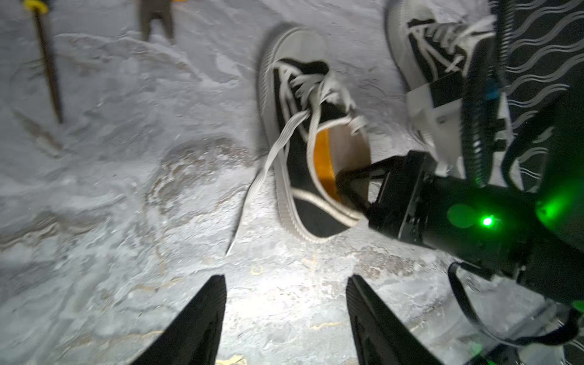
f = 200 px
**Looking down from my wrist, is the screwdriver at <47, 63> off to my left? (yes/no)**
yes

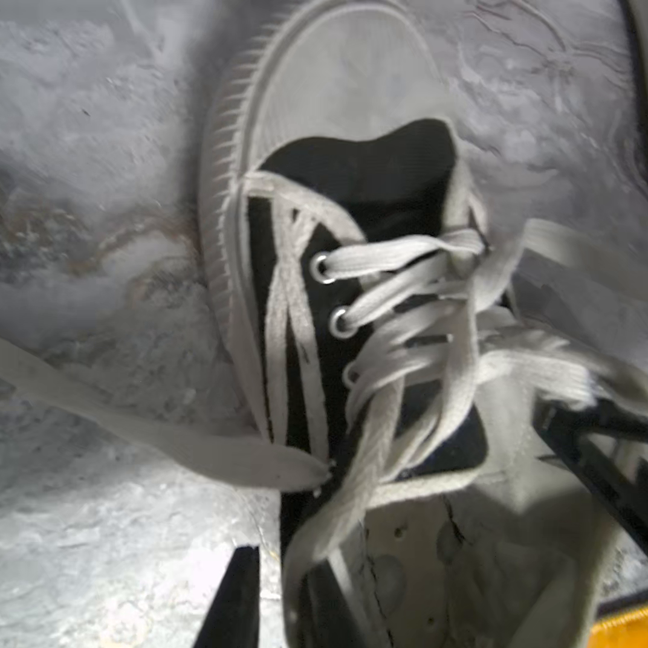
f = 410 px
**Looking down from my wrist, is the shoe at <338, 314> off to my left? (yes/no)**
no

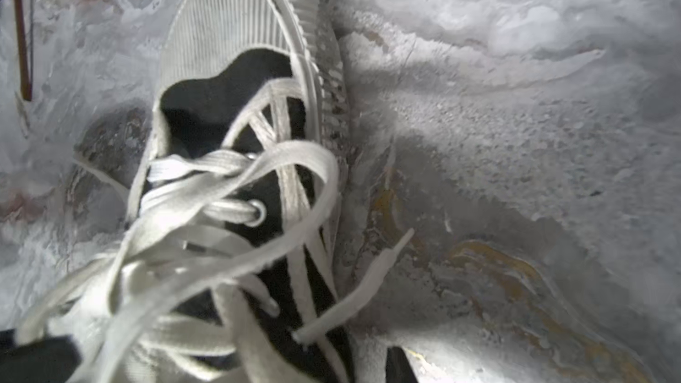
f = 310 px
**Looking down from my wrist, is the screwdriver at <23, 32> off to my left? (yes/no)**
yes

